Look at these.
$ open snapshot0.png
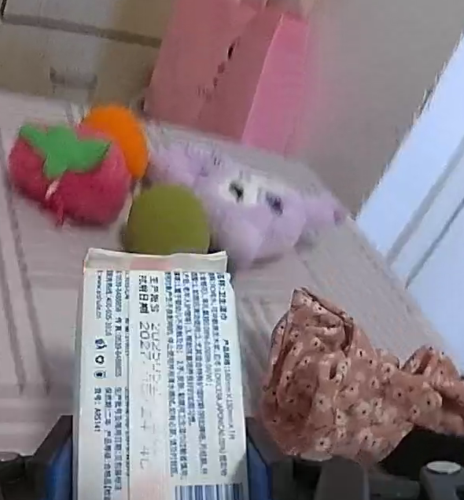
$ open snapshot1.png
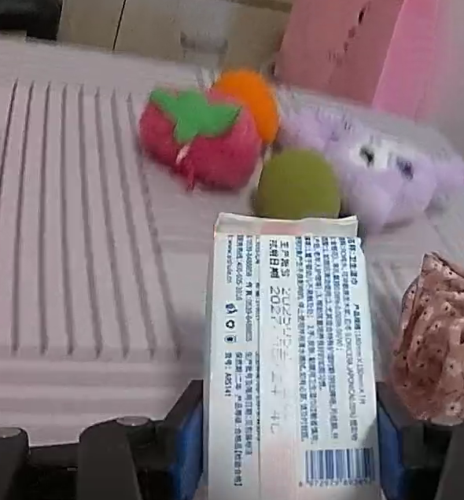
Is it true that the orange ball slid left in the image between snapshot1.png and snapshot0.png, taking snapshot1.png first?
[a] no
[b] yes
b
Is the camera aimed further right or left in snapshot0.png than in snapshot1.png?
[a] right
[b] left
a
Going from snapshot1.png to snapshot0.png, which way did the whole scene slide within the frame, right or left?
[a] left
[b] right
a
